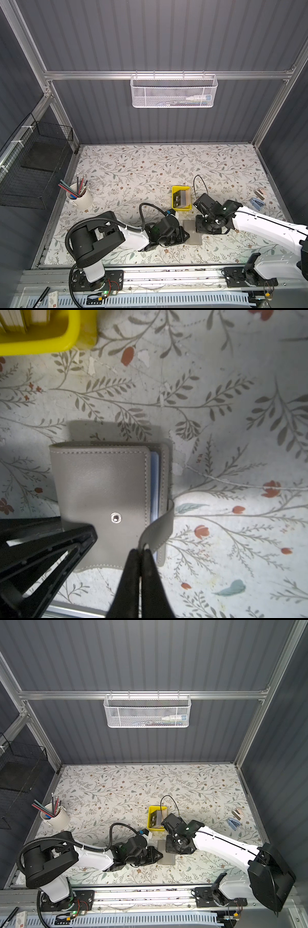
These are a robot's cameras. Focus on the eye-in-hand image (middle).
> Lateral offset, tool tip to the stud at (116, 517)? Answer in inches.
0.7 inches to the left.
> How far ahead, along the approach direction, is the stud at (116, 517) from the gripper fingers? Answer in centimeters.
3.5 centimeters more.
